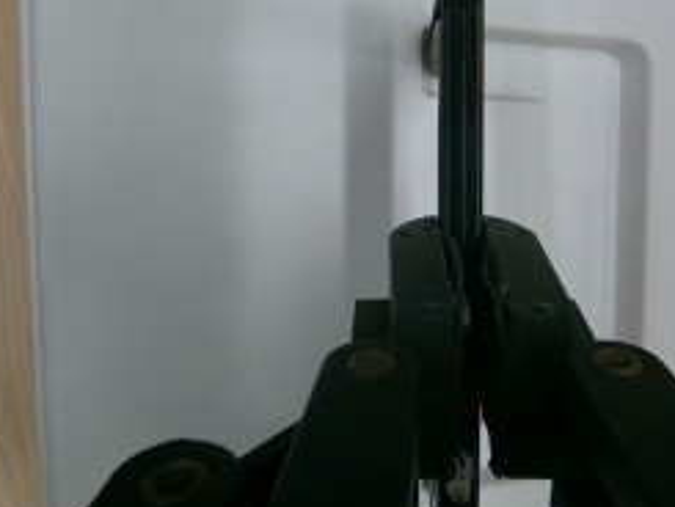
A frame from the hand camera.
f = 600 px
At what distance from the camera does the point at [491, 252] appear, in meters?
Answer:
~0.093 metres
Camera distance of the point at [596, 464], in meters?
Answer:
~0.062 metres
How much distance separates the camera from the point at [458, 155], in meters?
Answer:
~0.097 metres
